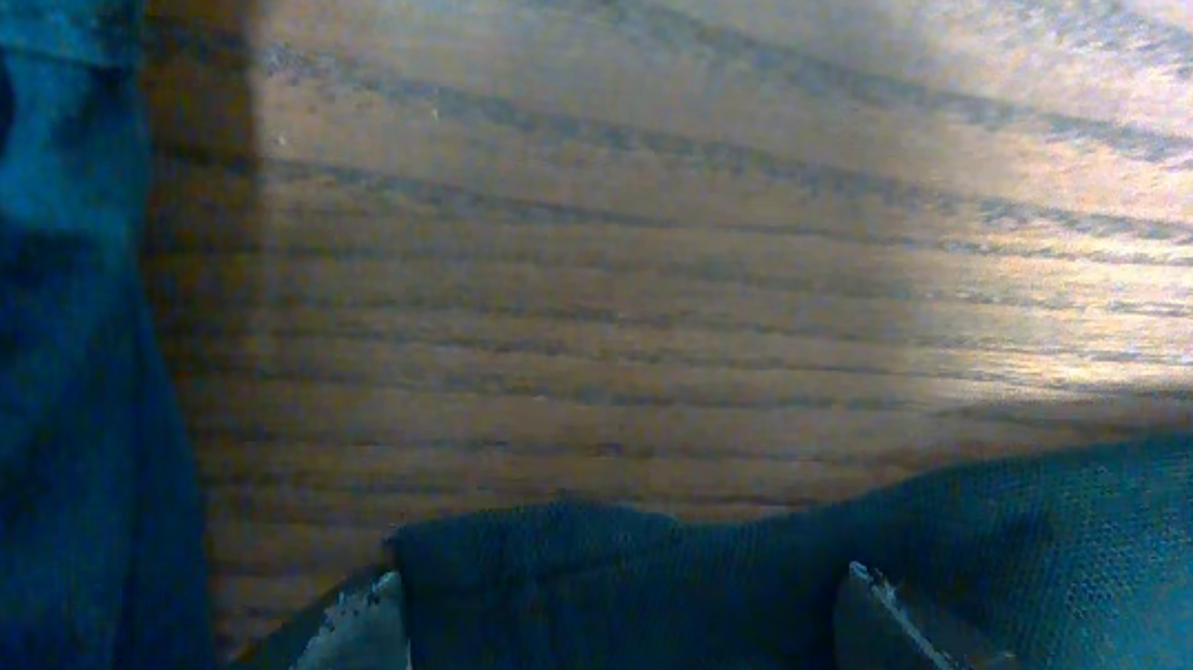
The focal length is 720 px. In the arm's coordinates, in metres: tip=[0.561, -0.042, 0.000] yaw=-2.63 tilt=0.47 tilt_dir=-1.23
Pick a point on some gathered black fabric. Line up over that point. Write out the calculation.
Gathered black fabric: at (615, 624)
Where the gripper would land: (615, 593)
Error right in the image ≈ 0.001 m
Error up in the image ≈ -0.005 m
Image right, in the arm's axes = (cos(yaw), sin(yaw)) = (cos(-2.63), sin(-2.63)) = (-0.872, -0.490)
Image up, in the arm's axes = (-sin(yaw), cos(yaw)) = (0.490, -0.872)
Move = error right * image right + error up * image up = 0.001 * (-0.872, -0.490) + (-0.005) * (0.490, -0.872) = (-0.003, 0.004) m
Target = tip + move = (0.561, -0.042) + (-0.003, 0.004) = (0.558, -0.038) m
Distance to move = sqrt((-0.003)^2 + 0.004^2) = 0.005 m
Lined up before moving (within 0.02 m)? 0.005 < 0.02, so yes
